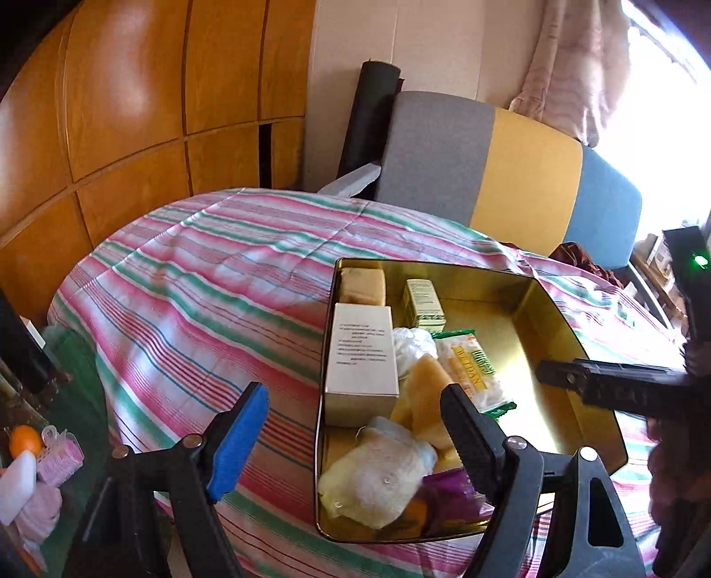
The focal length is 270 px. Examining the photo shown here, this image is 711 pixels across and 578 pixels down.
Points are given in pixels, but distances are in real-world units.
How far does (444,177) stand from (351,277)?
805 mm

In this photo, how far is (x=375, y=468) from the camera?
0.144 m

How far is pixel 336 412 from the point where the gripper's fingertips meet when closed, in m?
0.071

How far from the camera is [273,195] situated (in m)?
0.576

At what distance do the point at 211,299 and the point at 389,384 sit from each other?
0.251 m

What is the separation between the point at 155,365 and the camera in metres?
0.226

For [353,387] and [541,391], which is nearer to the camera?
[353,387]

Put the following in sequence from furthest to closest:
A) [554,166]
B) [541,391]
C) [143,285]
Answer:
[554,166] → [143,285] → [541,391]

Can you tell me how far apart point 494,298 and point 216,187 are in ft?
3.044

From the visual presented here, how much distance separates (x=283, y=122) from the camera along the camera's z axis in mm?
968

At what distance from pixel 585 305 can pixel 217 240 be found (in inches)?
26.55

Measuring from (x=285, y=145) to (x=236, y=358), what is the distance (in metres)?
1.138

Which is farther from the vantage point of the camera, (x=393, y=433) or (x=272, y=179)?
(x=272, y=179)

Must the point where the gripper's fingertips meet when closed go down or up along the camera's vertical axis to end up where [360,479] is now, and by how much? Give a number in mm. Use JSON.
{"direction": "down", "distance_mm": 64}

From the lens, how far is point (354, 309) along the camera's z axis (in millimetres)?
238

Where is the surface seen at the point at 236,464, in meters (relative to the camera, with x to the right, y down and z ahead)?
(-0.038, 0.051, 0.073)

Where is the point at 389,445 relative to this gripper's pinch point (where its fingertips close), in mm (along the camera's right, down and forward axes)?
(23, 51, 27)

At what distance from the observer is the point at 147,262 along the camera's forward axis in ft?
1.187

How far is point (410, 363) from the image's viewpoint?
215 mm

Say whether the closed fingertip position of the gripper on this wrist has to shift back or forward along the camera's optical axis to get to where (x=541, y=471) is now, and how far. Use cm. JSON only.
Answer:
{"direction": "back", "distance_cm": 7.8}

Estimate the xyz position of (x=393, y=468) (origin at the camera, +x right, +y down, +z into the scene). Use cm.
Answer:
(2.4, 9.6, 14.4)

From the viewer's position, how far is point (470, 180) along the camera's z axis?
830mm

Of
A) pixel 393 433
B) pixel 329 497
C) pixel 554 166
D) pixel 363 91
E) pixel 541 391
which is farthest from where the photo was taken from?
pixel 363 91

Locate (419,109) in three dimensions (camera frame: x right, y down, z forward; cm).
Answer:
(24.6, -74.5, 78.9)

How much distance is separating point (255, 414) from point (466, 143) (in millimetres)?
1031

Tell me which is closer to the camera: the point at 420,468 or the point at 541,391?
the point at 420,468

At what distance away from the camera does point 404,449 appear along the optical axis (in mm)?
155
